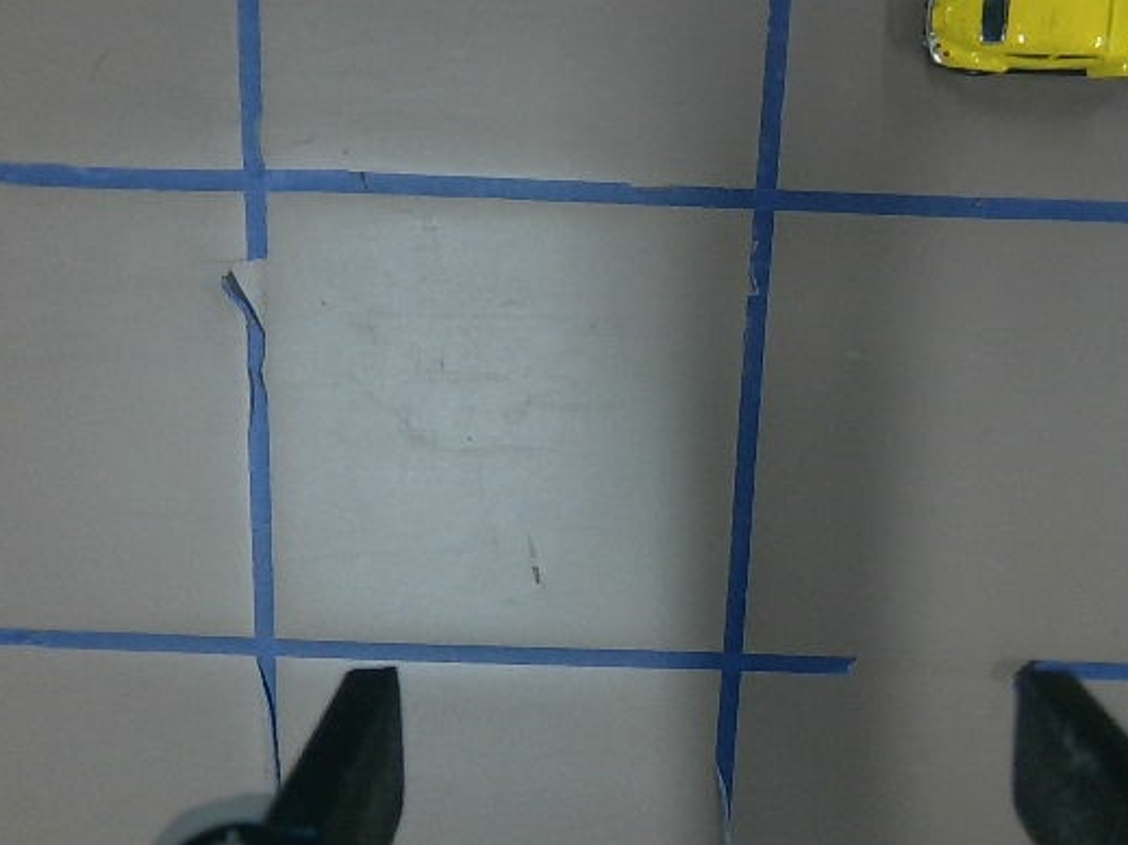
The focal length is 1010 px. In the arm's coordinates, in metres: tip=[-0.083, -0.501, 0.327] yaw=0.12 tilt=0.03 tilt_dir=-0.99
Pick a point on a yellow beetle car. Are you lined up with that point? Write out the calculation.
Yellow beetle car: pixel (1000, 18)
Where the gripper would land: (643, 352)
Offset right in the picture ≈ 0.155 m
Offset up in the picture ≈ 0.149 m
Picture right, in the arm's axes = (cos(yaw), sin(yaw)) = (cos(0.12), sin(0.12)) = (0.993, 0.120)
Picture up, in the arm's axes = (-sin(yaw), cos(yaw)) = (-0.120, 0.993)
Move = offset right × picture right + offset up × picture up = 0.155 × (0.993, 0.120) + 0.149 × (-0.120, 0.993) = (0.136, 0.167) m
Goal = tip + move = (-0.083, -0.501) + (0.136, 0.167) = (0.053, -0.334) m
Length of the move = √(0.136² + 0.167²) = 0.215 m
Lined up (within 0.02 m)? 0.215 ≥ 0.02, so no
